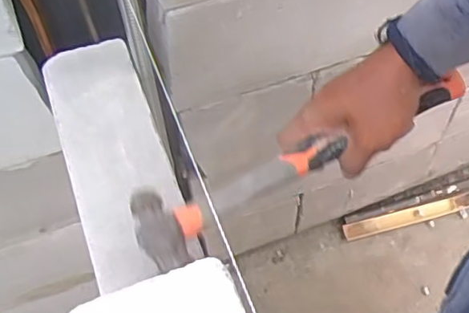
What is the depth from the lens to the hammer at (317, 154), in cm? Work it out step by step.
Edges: (132, 218), (464, 94)
Physical size parallel to the image plane: about 31.6 cm
Apparent size = sqrt((464 - 132)^2 + (218 - 94)^2) = 354 px
Focal length: about 570 px
Distance from the camera = focal length * physical size / apparent size = 570 * 31.6 / 354 = 50.9 cm
